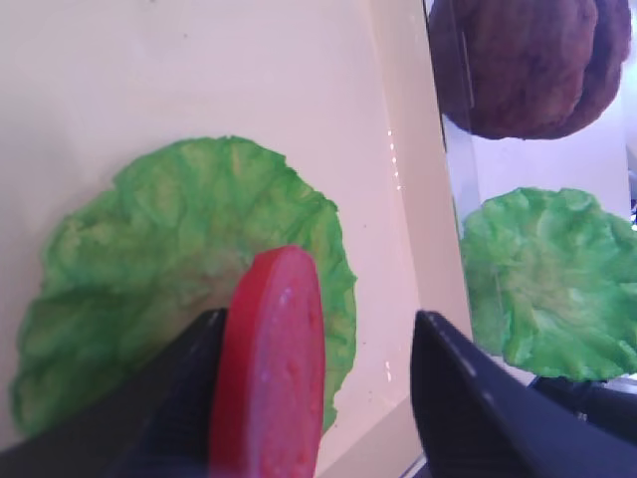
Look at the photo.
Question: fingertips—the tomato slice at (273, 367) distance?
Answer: 1.9 cm

